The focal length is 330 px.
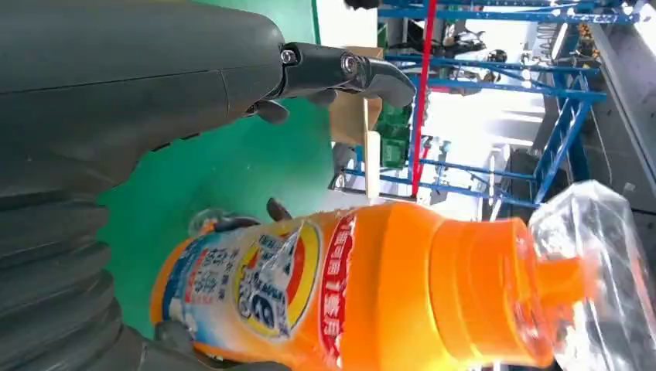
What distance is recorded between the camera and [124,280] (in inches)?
15.52

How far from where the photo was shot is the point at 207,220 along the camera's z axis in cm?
49.6

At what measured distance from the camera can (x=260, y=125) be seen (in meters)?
0.614

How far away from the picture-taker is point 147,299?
42.9 centimetres

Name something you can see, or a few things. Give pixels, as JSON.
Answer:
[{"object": "bottle", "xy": [372, 294]}]
